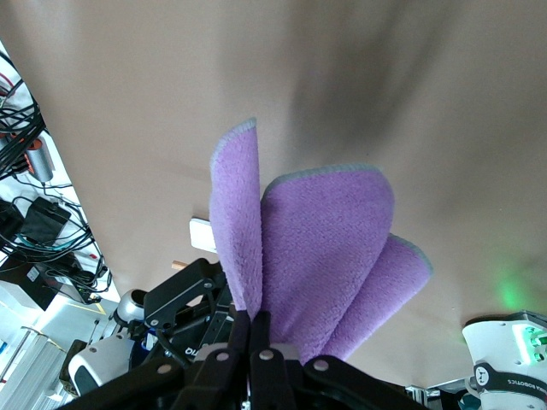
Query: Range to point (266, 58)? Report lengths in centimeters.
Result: 38 cm
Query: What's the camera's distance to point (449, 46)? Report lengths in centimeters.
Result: 33 cm
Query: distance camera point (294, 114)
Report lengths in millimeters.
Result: 427 mm
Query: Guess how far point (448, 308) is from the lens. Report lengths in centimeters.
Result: 69 cm
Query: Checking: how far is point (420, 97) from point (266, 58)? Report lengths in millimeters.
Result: 182 mm
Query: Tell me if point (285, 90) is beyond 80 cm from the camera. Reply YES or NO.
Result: NO
